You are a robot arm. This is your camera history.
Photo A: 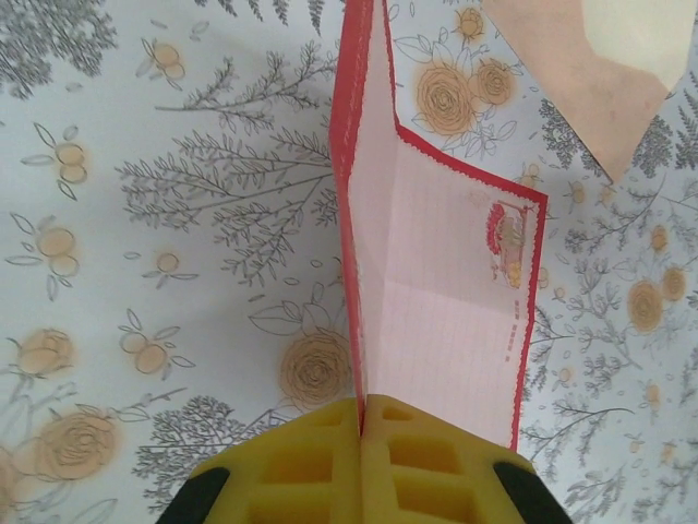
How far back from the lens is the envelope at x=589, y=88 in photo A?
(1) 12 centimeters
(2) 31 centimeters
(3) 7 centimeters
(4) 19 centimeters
2
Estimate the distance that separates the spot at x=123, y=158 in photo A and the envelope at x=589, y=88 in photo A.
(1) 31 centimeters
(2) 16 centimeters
1
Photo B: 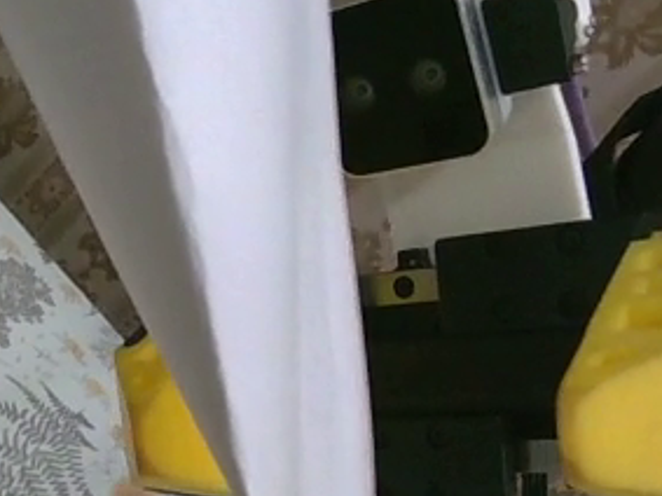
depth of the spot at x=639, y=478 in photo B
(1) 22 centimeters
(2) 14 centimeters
2
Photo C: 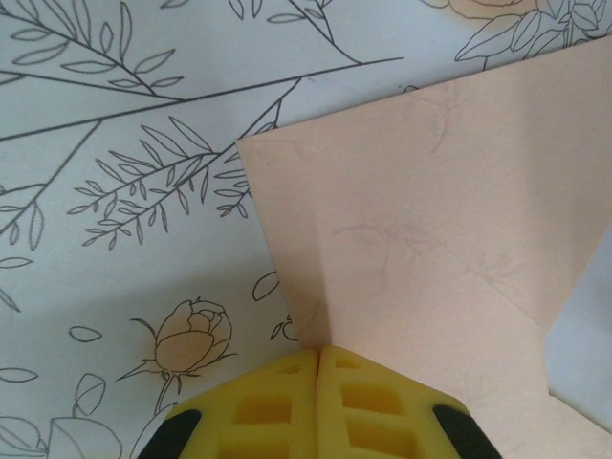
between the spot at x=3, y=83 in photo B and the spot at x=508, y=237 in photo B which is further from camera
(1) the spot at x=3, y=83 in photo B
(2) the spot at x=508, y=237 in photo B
1
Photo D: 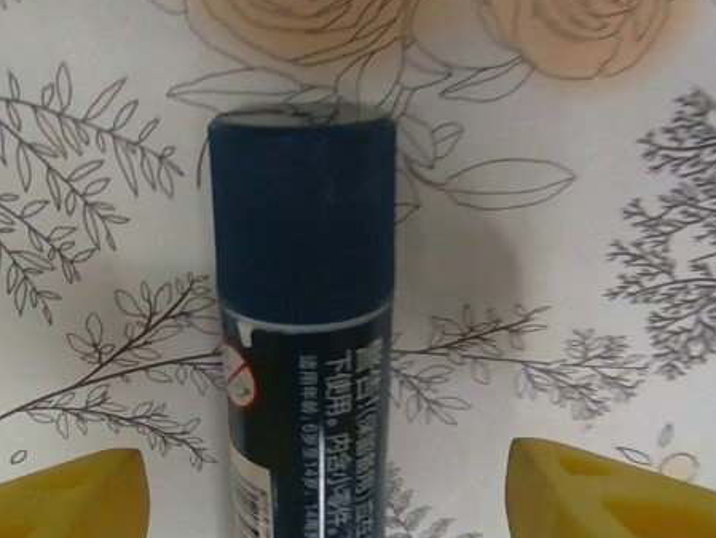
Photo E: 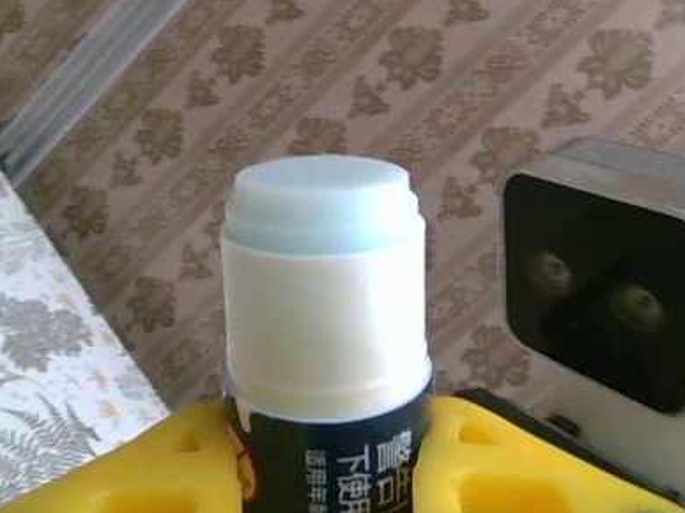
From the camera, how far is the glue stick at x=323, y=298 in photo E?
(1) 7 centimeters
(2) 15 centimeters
1
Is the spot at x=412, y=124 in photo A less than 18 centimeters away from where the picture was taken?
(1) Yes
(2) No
2
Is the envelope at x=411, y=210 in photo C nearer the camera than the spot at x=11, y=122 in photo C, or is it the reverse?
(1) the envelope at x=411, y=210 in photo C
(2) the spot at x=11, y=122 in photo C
2
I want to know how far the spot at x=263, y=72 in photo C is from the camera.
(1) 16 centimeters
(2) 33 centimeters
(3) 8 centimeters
3
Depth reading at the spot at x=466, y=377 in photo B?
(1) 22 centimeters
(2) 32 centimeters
1
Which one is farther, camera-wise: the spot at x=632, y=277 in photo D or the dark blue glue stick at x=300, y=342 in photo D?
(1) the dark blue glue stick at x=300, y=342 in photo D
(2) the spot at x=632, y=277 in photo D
2
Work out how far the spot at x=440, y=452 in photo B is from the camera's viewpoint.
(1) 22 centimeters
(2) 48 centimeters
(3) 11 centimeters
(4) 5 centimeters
1
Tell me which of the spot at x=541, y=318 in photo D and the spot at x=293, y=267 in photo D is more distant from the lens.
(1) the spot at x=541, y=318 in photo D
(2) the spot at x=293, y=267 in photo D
1
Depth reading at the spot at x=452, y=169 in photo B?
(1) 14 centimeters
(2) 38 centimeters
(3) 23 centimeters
3
